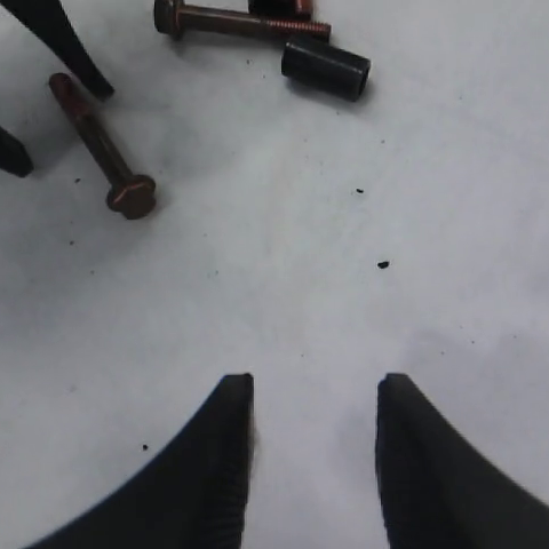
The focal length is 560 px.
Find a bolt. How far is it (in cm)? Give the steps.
Location: (176, 16)
Endpoints: (154, 19), (313, 22)
Size in the image = sqrt((313 - 154)^2 + (22 - 19)^2) = 159 px
True size: about 6.8 cm
Depth = focal length * true size / size in the image = 560 * 6.8 / 159 = 23.9 cm
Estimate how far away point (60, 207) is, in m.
0.24
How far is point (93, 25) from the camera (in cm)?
25.8
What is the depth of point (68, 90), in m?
0.24
